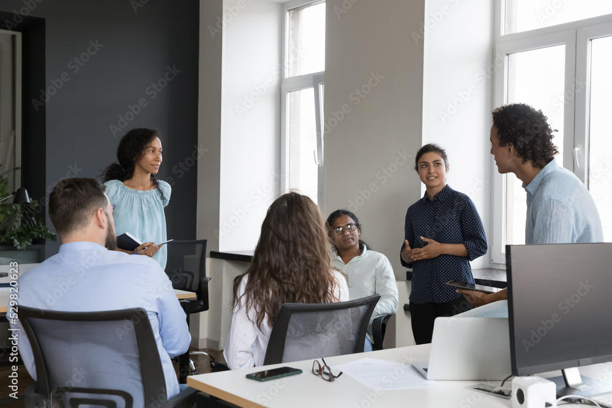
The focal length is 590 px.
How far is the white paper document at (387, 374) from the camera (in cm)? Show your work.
Edge pixels: (334, 367), (429, 383)
True span ≈ 25.1 cm
Span in the image = √((429 − 334)² + (383 − 367)²) = 96 px
Depth = focal length × true span / span in the image = 590 × 25.1 / 96 = 154.3 cm
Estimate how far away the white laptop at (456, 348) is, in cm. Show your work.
Edge pixels: (412, 364), (510, 364)
True span ≈ 24.8 cm
Span in the image = 510 − 412 = 98 px
Depth = focal length × true span / span in the image = 590 × 24.8 / 98 = 149.3 cm
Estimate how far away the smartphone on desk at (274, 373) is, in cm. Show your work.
Edge pixels: (248, 379), (299, 369)
True span ≈ 12.8 cm
Span in the image = √((299 − 248)² + (379 − 369)²) = 52 px
Depth = focal length × true span / span in the image = 590 × 12.8 / 52 = 145.2 cm
